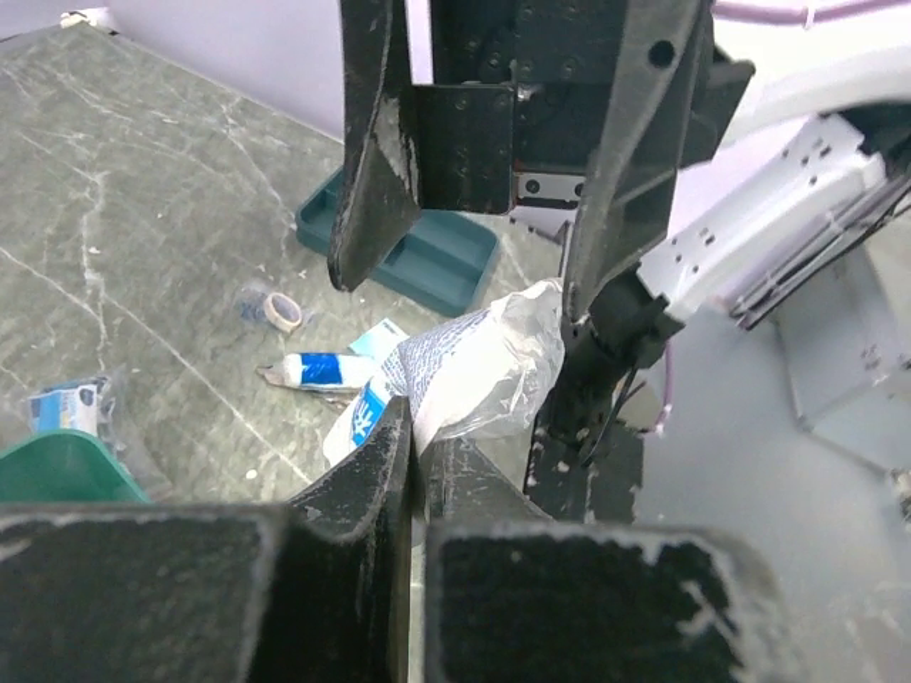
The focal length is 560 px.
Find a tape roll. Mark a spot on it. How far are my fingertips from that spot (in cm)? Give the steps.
Where the fingertips would meet: at (458, 415), depth: about 14.9 cm
Tape roll: at (286, 316), depth: about 53.1 cm
Forward = object depth - fingertip depth = 53.1 - 14.9 = 38.2 cm
Right of the fingertips: about -16.1 cm
Down from the fingertips: about -4.6 cm
Total distance = sqrt(forward^2 + right^2 + down^2) = sqrt(38.2^2 + (-16.1)^2 + (-4.6)^2) = 41.7 cm
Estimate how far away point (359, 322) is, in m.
0.57
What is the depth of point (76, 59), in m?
0.67
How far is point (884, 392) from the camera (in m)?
0.65
